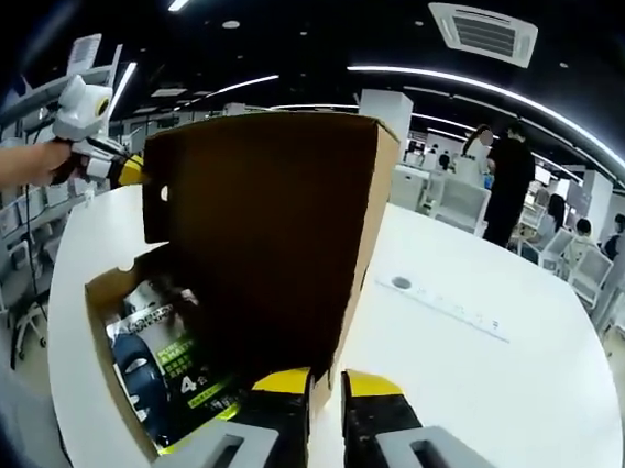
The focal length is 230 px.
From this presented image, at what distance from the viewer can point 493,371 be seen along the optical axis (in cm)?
21.7

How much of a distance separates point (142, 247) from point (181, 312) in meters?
0.38

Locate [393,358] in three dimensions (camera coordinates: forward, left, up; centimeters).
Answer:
(25.6, -10.4, -16.0)

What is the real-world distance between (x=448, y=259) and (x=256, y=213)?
54.7 cm

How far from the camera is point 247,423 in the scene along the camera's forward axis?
5.5cm

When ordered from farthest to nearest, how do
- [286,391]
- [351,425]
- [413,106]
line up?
[413,106]
[286,391]
[351,425]

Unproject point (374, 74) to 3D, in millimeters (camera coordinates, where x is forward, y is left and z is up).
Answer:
(4096, -1274, 3574)

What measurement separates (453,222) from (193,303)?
2.15 metres

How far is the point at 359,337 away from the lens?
0.952 ft

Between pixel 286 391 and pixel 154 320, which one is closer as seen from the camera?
pixel 286 391

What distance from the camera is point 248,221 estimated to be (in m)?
0.19

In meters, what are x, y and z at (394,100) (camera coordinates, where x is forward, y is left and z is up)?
(4.643, -1.867, 3.254)

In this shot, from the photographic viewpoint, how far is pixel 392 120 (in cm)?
480.4

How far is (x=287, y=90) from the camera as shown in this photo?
5.33m

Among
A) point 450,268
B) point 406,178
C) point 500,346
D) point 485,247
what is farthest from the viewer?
point 406,178

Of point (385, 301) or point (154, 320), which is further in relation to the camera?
point (385, 301)

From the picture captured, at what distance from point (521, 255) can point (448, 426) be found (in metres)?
2.53

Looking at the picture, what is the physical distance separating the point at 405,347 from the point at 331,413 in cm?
14.5

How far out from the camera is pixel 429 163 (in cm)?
484.3

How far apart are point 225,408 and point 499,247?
994 mm

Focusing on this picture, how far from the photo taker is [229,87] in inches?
197.66

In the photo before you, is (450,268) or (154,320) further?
(450,268)

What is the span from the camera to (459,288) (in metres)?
0.42
